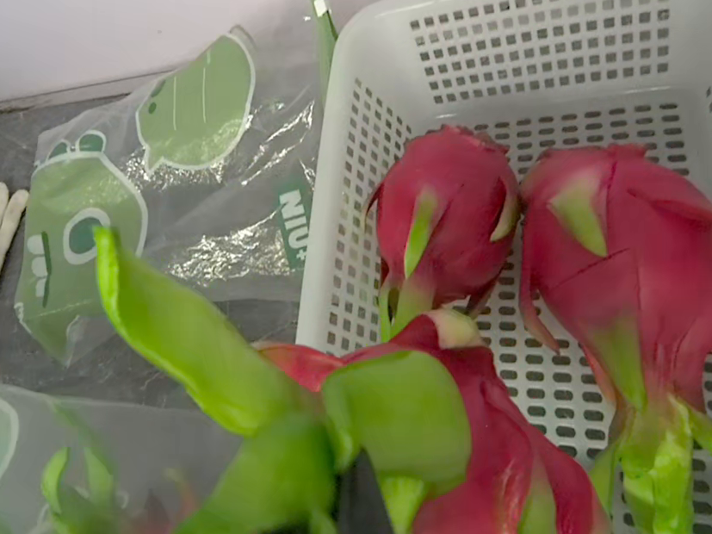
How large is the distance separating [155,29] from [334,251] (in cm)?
35.7

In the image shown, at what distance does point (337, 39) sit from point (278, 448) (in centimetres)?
35.2

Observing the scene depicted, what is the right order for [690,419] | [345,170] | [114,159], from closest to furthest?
[690,419], [345,170], [114,159]

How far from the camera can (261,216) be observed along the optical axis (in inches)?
16.14

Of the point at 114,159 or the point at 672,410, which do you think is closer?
the point at 672,410

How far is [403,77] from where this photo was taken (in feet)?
1.400

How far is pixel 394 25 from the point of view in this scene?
39.3 cm

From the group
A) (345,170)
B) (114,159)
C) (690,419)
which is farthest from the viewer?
(114,159)

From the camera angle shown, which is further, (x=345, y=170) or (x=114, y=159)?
(x=114, y=159)

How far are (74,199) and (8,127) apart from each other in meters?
0.355

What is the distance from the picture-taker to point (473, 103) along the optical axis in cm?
44.1

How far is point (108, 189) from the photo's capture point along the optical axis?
1.439 ft

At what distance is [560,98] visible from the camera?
413mm

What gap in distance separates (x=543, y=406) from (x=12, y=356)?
0.486m

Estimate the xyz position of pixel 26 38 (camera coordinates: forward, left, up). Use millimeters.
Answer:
(600, 376, 242)

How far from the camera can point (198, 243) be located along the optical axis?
0.419 meters

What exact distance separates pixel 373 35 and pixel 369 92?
38 mm

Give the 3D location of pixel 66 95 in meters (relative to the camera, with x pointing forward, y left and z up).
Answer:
(0.676, 0.364, 0.202)

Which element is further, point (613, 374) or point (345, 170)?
point (345, 170)

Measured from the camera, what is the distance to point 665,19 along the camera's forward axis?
0.348 metres

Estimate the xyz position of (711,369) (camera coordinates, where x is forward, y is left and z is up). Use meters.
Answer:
(0.359, -0.200, -0.049)

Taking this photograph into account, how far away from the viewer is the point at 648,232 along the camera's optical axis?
0.976 ft

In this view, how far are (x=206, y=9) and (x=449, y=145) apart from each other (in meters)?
0.313
